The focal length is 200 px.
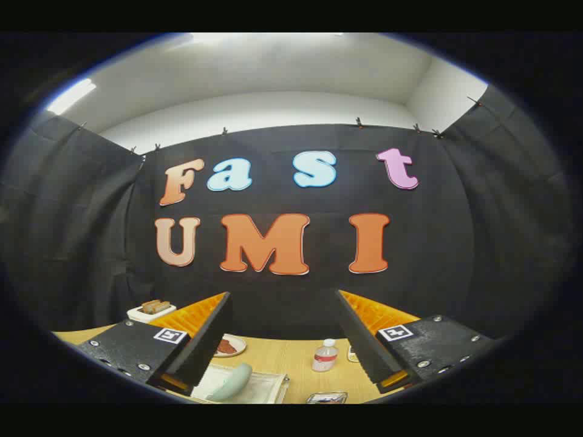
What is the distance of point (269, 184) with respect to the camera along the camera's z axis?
815 millimetres

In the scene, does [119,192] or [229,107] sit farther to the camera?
[229,107]

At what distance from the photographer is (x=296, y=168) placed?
2.684 feet

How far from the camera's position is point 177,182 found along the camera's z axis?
0.884 meters

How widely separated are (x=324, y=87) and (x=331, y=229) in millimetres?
1490

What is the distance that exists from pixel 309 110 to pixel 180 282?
1543 mm

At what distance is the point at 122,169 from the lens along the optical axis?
0.837 meters

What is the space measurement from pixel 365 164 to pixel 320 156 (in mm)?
199

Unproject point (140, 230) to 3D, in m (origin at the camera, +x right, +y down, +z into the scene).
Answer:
(-0.808, 0.064, 0.847)

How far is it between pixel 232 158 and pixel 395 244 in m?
0.831

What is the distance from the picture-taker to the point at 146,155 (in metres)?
0.977

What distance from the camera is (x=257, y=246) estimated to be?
757mm

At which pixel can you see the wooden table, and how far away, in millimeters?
[296,363], 493 millimeters

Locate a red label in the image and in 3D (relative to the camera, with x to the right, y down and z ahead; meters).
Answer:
[324, 355], at (0.093, 0.397, 0.384)

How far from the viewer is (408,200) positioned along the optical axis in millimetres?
738

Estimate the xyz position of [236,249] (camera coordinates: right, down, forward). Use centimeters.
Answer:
(-21.8, 14.0, 76.3)

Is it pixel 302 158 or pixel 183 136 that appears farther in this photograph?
pixel 183 136

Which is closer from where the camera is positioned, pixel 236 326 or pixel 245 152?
pixel 236 326

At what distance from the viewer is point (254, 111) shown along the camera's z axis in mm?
1313
